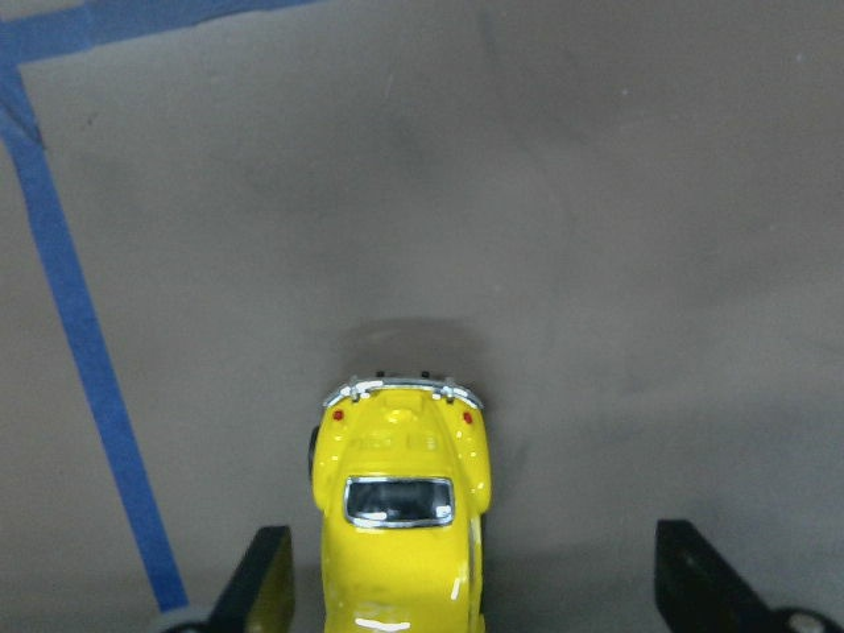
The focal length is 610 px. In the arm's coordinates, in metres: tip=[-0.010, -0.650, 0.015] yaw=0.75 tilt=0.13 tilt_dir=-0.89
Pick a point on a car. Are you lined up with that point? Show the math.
Car: at (400, 454)
Going straight down, the gripper lands at: (469, 537)
Error right in the picture ~ -0.017 m
Error up in the picture ~ 0.028 m
Picture right, in the arm's axes = (cos(yaw), sin(yaw)) = (cos(0.75), sin(0.75)) = (0.732, 0.682)
Picture up, in the arm's axes = (-sin(yaw), cos(yaw)) = (-0.682, 0.732)
Move = error right * picture right + error up * picture up = -0.017 * (0.732, 0.682) + 0.028 * (-0.682, 0.732) = (-0.032, 0.009) m
Target = tip + move = (-0.010, -0.650) + (-0.032, 0.009) = (-0.042, -0.641) m
Length of the move = sqrt((-0.032)**2 + 0.009**2) = 0.033 m
Lined up (within 0.02 m)? 0.033 >= 0.02, so no
